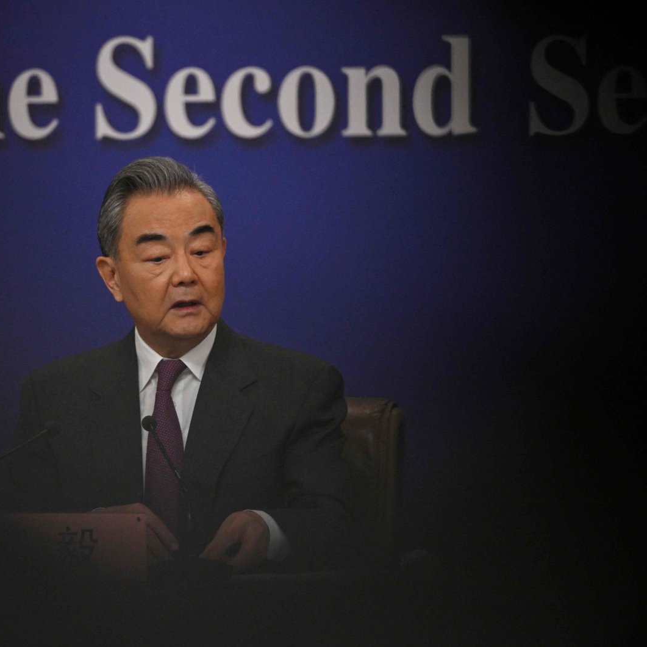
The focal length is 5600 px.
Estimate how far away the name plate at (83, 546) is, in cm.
733.0
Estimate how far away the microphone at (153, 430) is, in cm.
747.0
